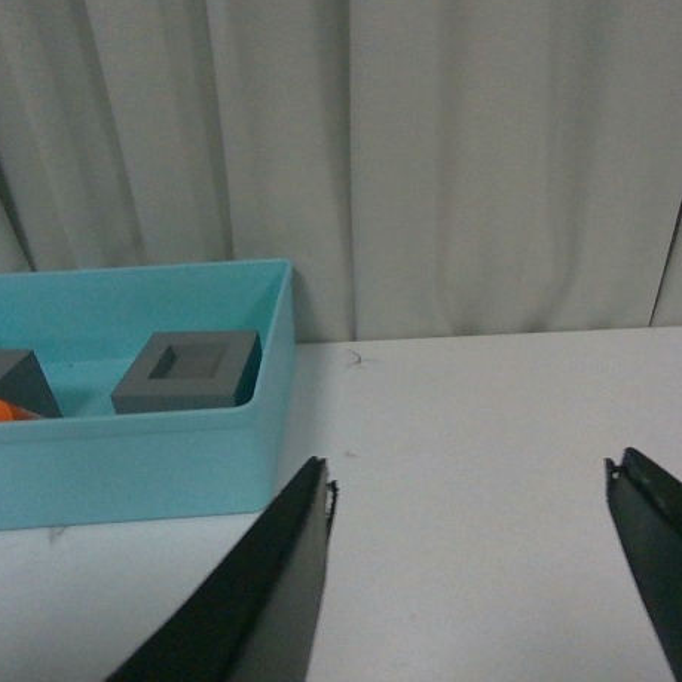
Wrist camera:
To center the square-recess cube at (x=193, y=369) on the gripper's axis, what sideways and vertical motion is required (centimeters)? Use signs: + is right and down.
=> (-16.9, 18.7)
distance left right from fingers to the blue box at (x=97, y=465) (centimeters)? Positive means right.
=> -20.7
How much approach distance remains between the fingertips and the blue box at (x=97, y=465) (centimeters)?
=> 21.5
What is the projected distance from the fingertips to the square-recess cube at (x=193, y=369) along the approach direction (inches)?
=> 12.2
